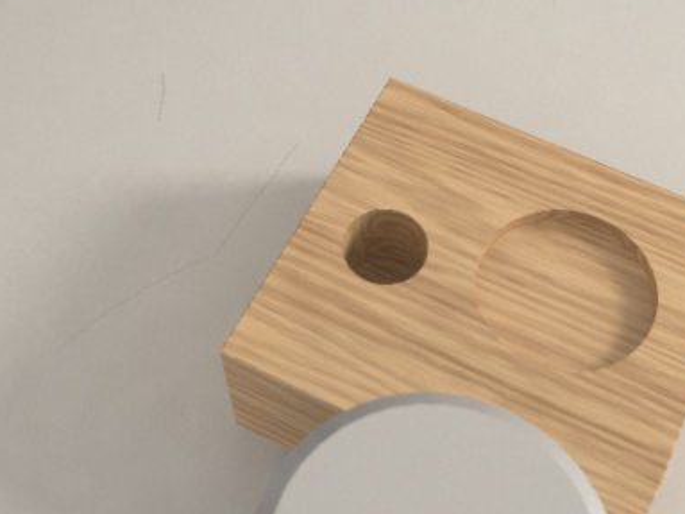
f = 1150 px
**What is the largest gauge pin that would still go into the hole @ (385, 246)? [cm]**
2 centimeters

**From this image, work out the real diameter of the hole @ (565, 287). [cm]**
5 centimeters

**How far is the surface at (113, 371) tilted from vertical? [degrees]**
90°

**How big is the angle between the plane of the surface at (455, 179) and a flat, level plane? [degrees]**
0°

